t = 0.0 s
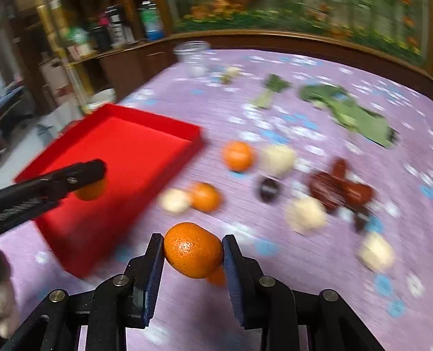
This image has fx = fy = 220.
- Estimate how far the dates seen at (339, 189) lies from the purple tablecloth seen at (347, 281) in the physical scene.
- about 9.3 cm
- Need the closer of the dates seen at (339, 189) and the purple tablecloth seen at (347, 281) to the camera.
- the purple tablecloth
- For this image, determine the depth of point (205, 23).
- about 116.0 cm
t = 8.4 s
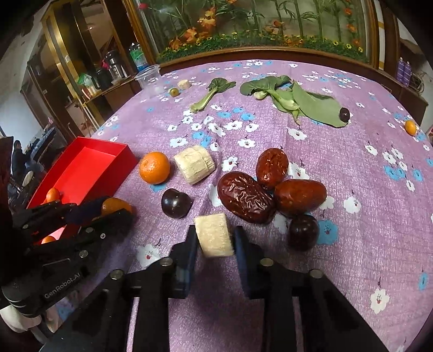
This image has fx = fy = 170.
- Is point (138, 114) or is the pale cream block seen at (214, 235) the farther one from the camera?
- point (138, 114)
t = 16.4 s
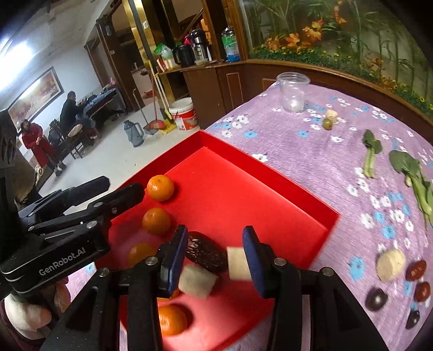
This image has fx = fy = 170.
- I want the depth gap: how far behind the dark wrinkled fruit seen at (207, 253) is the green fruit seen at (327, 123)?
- about 11.6 cm
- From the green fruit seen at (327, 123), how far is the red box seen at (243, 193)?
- about 24.0 cm
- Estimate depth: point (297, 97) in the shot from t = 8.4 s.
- about 21.0 cm
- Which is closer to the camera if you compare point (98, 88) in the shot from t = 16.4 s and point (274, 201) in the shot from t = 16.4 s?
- point (274, 201) in the shot from t = 16.4 s
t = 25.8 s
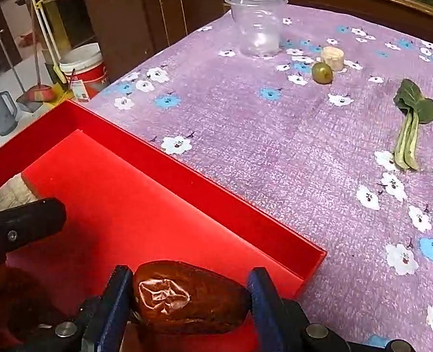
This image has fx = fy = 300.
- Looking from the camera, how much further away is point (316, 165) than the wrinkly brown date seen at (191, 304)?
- about 11.6 cm
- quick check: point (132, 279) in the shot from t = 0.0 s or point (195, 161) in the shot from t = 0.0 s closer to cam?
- point (132, 279) in the shot from t = 0.0 s
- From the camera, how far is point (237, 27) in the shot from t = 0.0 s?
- about 111.1 cm
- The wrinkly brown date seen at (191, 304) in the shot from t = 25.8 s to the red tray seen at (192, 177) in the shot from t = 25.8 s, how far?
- about 8.2 cm
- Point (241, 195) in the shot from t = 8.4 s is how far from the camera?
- about 12.2 cm
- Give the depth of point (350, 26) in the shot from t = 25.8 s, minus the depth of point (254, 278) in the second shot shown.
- 36.4 cm
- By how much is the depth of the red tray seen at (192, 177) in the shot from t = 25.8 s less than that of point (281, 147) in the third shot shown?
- 9.2 cm
